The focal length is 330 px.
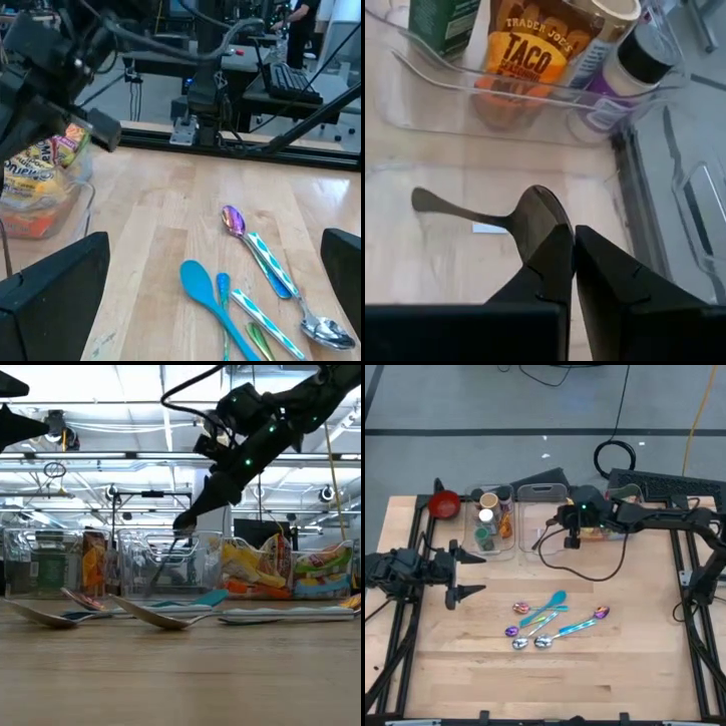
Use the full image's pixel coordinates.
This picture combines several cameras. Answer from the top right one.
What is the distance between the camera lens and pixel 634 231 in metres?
0.305

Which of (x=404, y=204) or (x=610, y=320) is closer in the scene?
(x=610, y=320)

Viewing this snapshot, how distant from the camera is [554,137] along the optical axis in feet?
1.036

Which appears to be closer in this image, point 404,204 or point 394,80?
point 404,204

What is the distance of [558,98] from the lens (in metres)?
0.269

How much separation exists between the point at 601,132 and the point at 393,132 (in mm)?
186

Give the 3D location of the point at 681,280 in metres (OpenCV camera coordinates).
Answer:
(0.113, 0.083, 0.269)

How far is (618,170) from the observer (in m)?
0.333

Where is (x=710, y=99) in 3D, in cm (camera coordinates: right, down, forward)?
(112.1, -54.9, 220.4)

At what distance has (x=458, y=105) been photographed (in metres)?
0.294

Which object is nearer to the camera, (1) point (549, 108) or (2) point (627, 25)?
(2) point (627, 25)

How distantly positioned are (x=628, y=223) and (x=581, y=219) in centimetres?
5.0

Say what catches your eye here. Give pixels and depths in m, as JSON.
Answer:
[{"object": "dark spoon", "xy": [470, 212], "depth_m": 0.252}]

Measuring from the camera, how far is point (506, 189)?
27.6 cm

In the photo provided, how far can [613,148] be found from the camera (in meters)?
0.344

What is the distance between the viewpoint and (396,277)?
21.2 cm

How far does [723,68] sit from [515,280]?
2899mm

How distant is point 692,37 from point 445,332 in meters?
2.948
